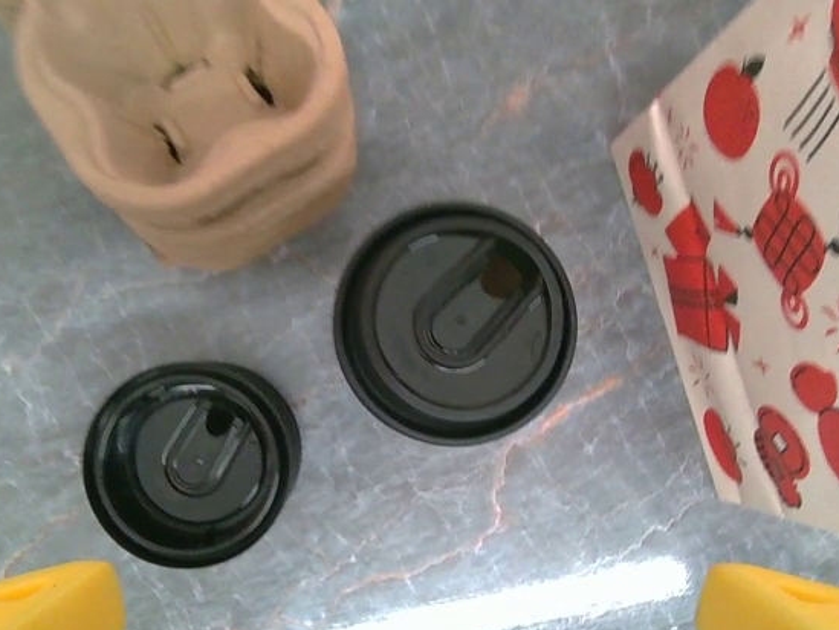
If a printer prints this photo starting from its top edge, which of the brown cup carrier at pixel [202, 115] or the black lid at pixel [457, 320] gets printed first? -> the brown cup carrier
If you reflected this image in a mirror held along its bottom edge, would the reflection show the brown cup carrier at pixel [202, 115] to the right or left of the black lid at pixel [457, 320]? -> left
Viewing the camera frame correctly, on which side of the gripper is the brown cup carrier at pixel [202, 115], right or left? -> left
